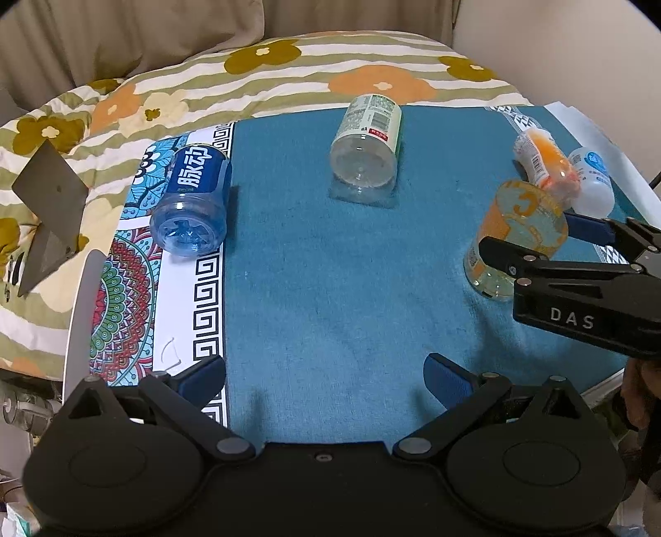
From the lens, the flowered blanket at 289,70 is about 29 inches away.
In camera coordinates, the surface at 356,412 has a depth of 8 inches.
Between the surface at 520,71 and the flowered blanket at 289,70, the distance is 31 inches.
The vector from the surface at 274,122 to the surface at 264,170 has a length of 4 inches.
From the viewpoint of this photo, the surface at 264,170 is 12 inches away.
